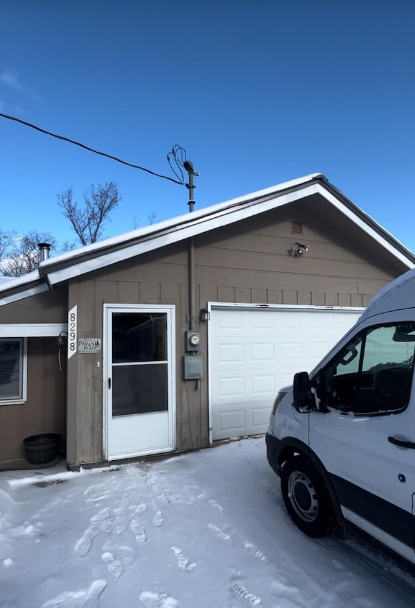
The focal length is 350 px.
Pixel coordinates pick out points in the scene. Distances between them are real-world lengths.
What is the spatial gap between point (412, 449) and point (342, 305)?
5.20 meters

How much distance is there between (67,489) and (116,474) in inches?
26.0

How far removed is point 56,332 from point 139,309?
50.0 inches

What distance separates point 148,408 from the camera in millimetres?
5508

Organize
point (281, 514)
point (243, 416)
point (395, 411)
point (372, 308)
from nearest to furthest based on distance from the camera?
point (395, 411), point (372, 308), point (281, 514), point (243, 416)

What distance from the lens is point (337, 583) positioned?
8.46ft

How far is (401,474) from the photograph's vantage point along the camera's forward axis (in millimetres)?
2209

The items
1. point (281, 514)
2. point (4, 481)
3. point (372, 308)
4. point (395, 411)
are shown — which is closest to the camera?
point (395, 411)

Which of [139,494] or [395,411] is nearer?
[395,411]

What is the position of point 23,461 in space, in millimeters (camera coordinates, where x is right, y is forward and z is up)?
(-2846, 5469, -2434)

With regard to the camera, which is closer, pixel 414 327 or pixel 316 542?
pixel 414 327

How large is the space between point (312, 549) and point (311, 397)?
128 cm

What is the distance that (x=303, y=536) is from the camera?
3.20m

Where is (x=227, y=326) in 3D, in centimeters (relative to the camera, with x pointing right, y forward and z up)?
(36, 618, -39)

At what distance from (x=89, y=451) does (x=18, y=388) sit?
1.60 metres

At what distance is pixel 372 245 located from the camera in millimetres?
7094

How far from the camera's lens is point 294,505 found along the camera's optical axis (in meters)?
3.37

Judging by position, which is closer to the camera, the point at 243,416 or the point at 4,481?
the point at 4,481

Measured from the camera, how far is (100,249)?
4.95 metres

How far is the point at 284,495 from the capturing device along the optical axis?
349 cm

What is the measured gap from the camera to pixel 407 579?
262cm

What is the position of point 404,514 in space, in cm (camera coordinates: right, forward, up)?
(122, 218, -130)

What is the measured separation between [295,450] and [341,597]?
46.7 inches
